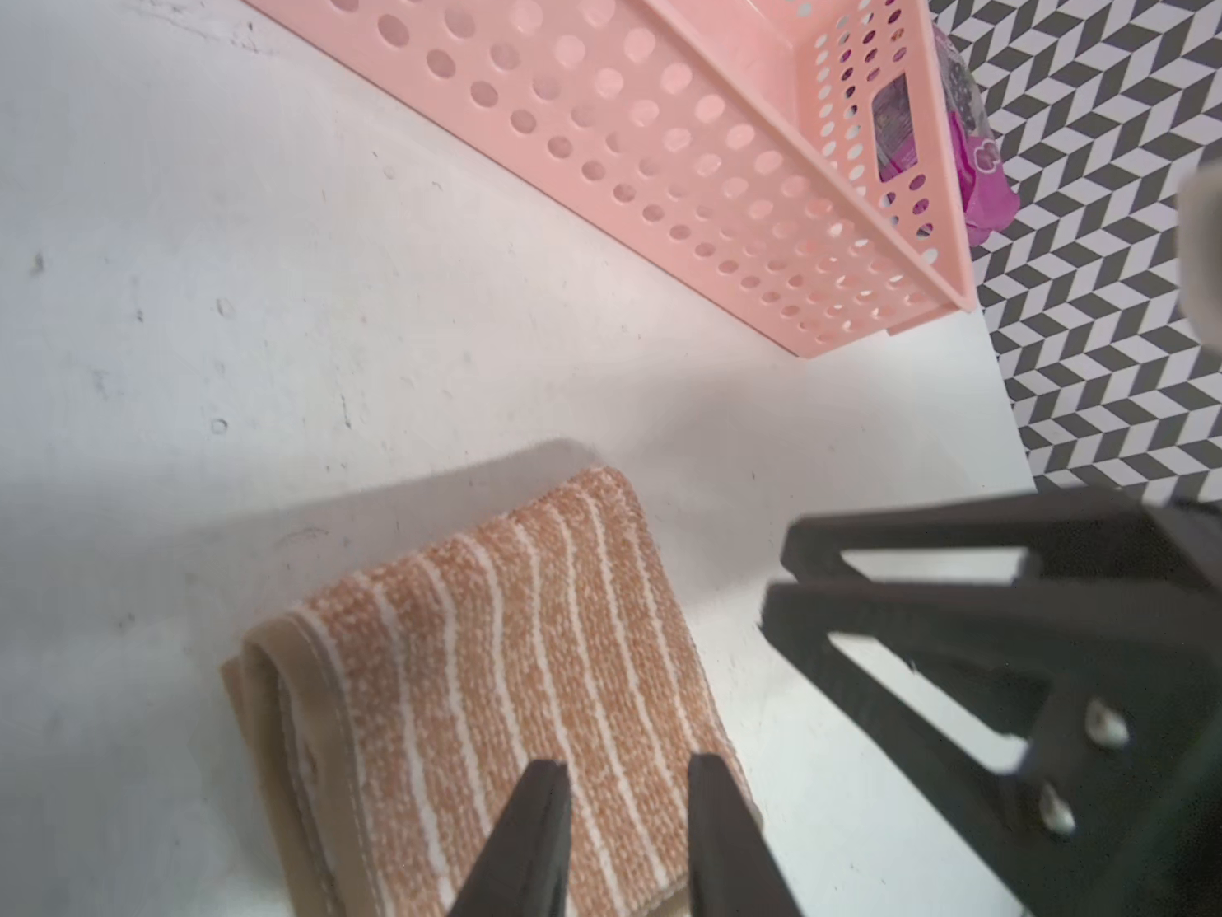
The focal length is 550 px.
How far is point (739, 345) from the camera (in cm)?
28.5
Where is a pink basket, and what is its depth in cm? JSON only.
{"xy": [608, 125], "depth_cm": 19.3}
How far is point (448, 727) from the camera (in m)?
0.142
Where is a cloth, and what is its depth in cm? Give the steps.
Pixel: (496, 665)
Edges: (273, 820), (698, 658)
Span in pixels = √((698 - 273)² + (820 - 658)²) = 455 px
Physical span ≈ 13.3 cm
Depth = focal length × physical span / span in pixels = 550 × 13.3 / 455 = 16.1 cm
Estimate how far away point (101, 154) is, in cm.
13.9
